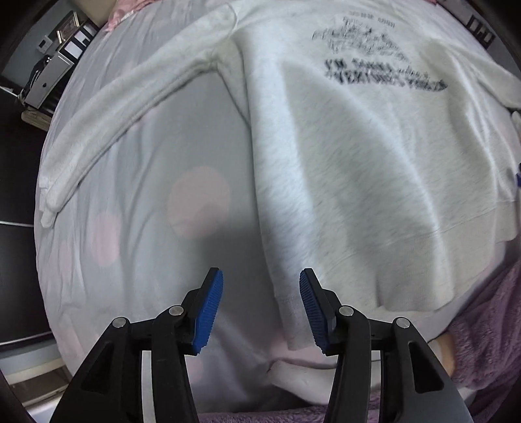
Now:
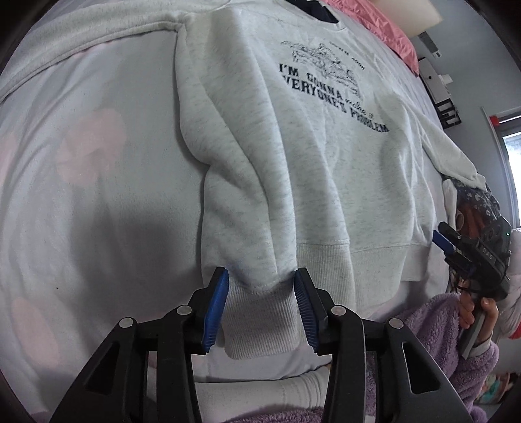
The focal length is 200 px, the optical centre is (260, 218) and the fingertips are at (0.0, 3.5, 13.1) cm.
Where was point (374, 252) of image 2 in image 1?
[467, 224]
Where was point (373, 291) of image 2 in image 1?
[471, 263]
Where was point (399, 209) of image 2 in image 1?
[481, 172]
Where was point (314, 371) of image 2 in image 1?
[435, 339]
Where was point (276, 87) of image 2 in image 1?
[333, 92]
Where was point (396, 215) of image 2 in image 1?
[479, 180]
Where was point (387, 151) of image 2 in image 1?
[453, 111]
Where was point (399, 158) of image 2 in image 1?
[466, 116]
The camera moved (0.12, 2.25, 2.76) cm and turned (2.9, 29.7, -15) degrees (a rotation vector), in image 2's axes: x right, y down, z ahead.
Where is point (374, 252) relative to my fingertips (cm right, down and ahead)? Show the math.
Same point in image 1: (467, 224)
Lens distortion: too large to triangulate
Depth by eye: about 18.9 cm
Right of the camera: about 12.5 cm
Down from the camera: about 3.7 cm
From the fingertips = (right, down, depth) - fingertips = (12.5, 3.7, 18.9) - (0.0, 3.5, 13.1) = (12.5, 0.2, 5.8) cm
Would closing now pinch that exact spot? no
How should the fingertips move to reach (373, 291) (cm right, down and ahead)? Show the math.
Same point in image 1: (471, 263)
Lens distortion: too large to triangulate
Depth by eye: about 17.7 cm
Right of the camera: about 12.1 cm
Down from the camera: about 7.8 cm
From the fingertips = (right, down, depth) - fingertips = (12.1, 7.8, 17.7) - (0.0, 3.5, 13.1) = (12.1, 4.3, 4.6) cm
Would closing now pinch that exact spot? no
